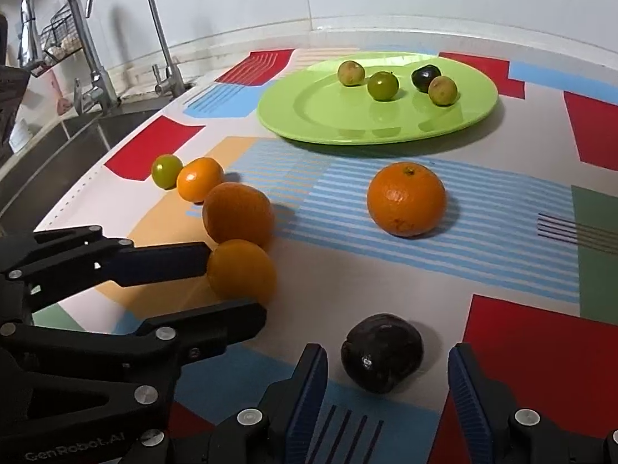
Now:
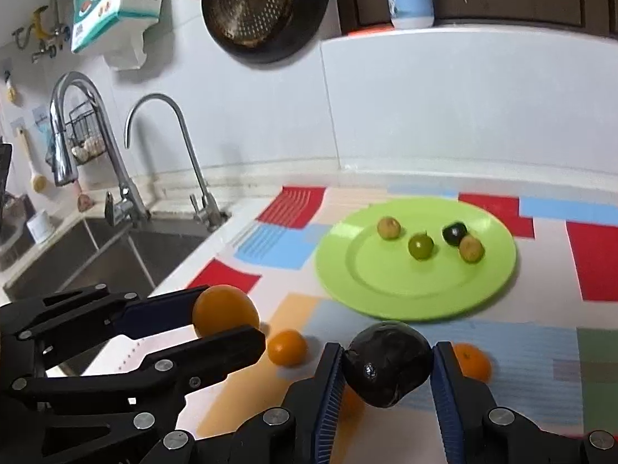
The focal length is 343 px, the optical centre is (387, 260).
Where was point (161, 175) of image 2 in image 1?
[135, 62]
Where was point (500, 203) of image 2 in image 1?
[487, 63]
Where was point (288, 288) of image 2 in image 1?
[229, 132]
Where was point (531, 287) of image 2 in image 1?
[516, 138]
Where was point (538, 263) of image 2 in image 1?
[527, 120]
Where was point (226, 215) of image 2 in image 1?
[190, 86]
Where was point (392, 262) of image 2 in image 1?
[350, 103]
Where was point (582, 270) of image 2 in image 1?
[581, 136]
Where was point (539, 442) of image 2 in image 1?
on the gripper
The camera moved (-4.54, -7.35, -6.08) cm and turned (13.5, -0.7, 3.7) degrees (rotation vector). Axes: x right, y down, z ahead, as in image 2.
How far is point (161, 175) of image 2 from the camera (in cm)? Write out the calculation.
In image 1: (135, 62)
Lens distortion: too large to triangulate
Depth by eye: about 66.1 cm
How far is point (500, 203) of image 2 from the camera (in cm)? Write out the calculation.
In image 1: (487, 63)
Lens distortion: too large to triangulate
Depth by eye: about 44.9 cm
